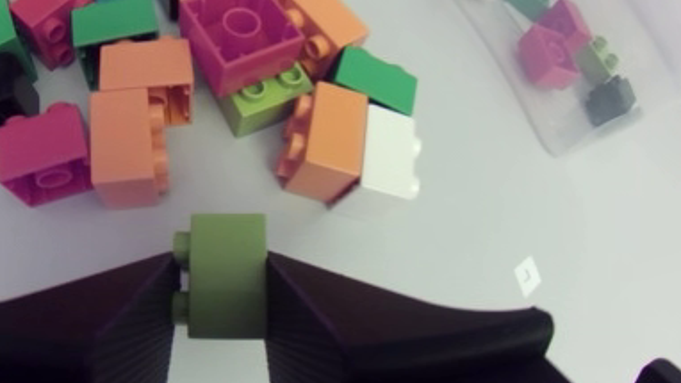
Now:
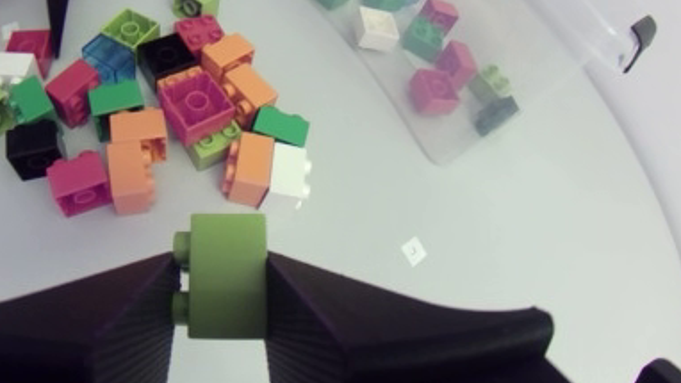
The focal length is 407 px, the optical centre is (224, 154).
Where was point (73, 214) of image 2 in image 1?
[39, 204]
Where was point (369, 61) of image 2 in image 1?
[469, 9]
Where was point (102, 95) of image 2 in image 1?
[93, 16]
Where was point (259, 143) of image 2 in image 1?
[344, 103]
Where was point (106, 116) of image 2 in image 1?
[95, 48]
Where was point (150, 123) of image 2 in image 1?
[166, 61]
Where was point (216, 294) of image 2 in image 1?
moved
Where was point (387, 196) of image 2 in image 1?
[501, 196]
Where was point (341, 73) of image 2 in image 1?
[437, 19]
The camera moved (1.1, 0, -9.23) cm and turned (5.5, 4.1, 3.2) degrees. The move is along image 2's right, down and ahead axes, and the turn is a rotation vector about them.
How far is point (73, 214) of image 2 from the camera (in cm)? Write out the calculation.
In image 1: (39, 204)
Lens distortion: too large to triangulate
Depth by eye: about 22.5 cm
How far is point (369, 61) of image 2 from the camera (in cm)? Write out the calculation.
In image 1: (469, 9)
Lens distortion: too large to triangulate
Depth by eye: about 30.8 cm
